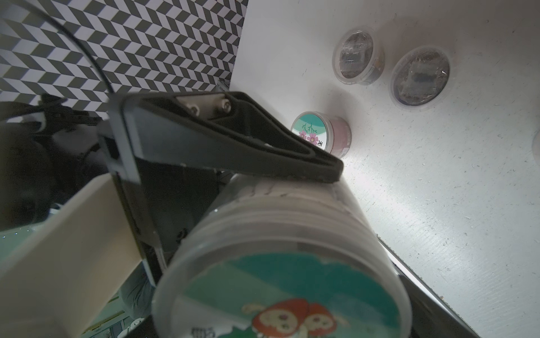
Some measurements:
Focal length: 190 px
What is the lateral distance, with direction, from the gripper tips to the flowered lid at pixel column 308, row 127? -> 3.5 centimetres to the right
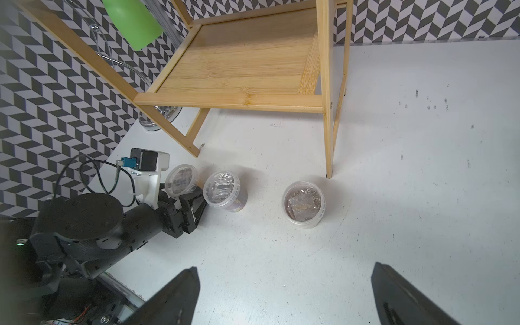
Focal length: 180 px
What is the lateral distance, with direction, from the gripper tips to the lid at pixel column 183, row 176? -> 18.4 centimetres to the left
